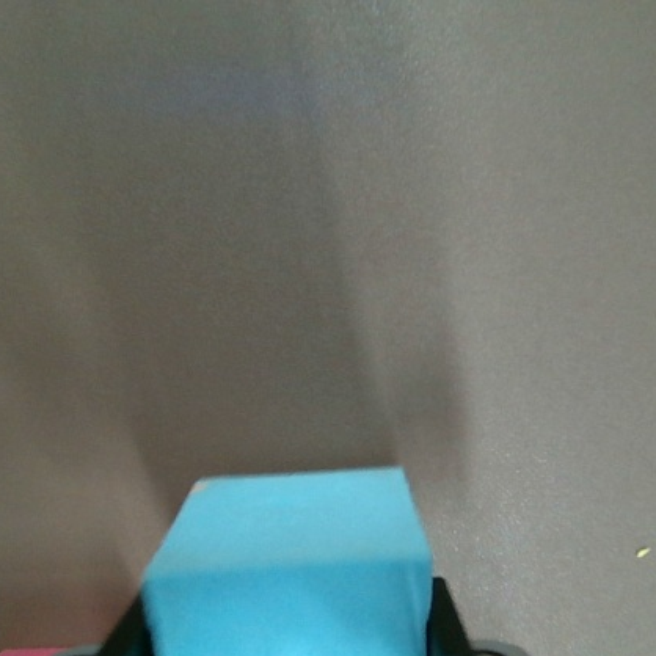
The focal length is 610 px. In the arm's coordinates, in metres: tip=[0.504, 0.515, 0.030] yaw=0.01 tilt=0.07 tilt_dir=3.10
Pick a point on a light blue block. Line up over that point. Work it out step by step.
Light blue block: pixel (289, 604)
Going straight down, the gripper lands at: (296, 600)
Offset right in the picture ≈ 0.002 m
Offset up in the picture ≈ 0.012 m
Picture right, in the arm's axes = (cos(yaw), sin(yaw)) = (cos(0.01), sin(0.01)) = (1.000, 0.010)
Picture up, in the arm's axes = (-sin(yaw), cos(yaw)) = (-0.010, 1.000)
Move = offset right · picture right + offset up · picture up = 0.002 · (1.000, 0.010) + 0.012 · (-0.010, 1.000) = (0.002, 0.012) m
Target = tip + move = (0.504, 0.515) + (0.002, 0.012) = (0.506, 0.527) m
Distance to move = √(0.002² + 0.012²) = 0.012 m
Lined up to begin with (within 0.02 m)? 0.012 < 0.02, so yes
